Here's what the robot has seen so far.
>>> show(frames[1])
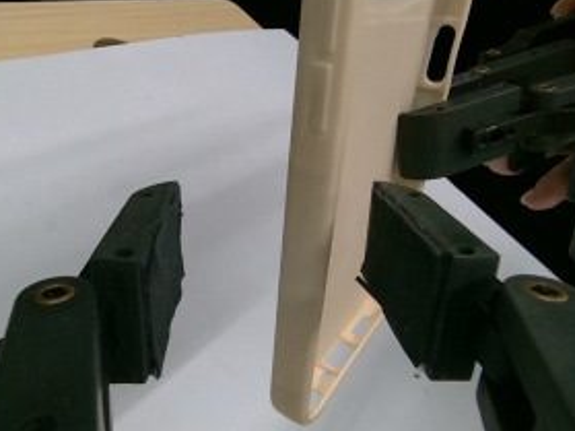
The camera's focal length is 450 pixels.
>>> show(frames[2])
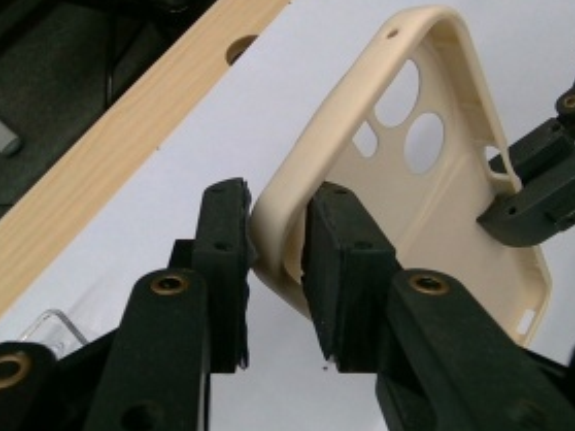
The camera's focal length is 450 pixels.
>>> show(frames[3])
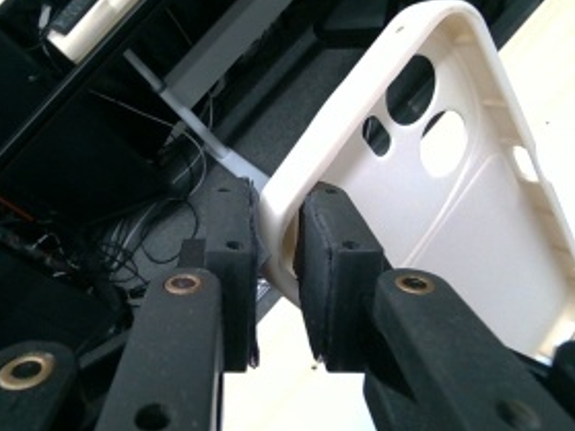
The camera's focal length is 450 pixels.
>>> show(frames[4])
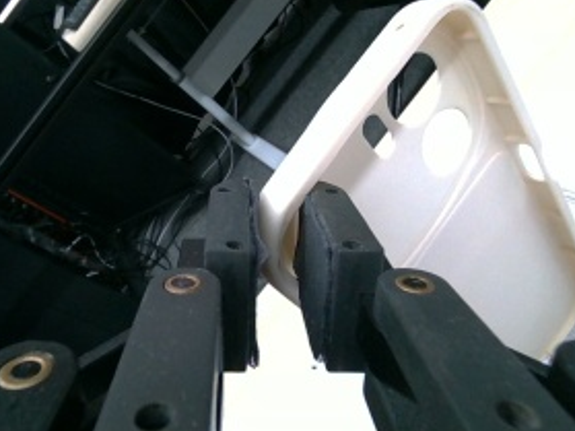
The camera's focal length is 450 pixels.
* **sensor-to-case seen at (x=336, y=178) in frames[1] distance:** 4.0in.
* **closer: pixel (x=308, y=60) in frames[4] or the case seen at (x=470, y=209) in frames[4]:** The case seen at (x=470, y=209) in frames[4].
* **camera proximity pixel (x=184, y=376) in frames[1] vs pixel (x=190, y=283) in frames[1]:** Pixel (x=184, y=376) in frames[1].
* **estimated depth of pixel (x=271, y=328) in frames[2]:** 12.4in.
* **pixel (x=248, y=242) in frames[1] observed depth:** 12.9in.
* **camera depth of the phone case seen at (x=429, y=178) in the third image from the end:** 5.7in.
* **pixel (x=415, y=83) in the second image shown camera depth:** 15.5in.
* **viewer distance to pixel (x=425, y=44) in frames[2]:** 4.9in.
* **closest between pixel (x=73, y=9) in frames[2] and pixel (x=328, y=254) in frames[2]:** Pixel (x=328, y=254) in frames[2].
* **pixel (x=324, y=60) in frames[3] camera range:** 67.5in.
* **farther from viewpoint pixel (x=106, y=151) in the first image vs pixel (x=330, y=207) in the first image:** Pixel (x=106, y=151) in the first image.
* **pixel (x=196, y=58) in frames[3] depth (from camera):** 57.7in.
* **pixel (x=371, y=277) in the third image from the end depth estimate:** 3.1in.
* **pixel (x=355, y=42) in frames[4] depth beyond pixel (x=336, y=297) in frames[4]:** 59.2in.
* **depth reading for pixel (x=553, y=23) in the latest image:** 12.8in.
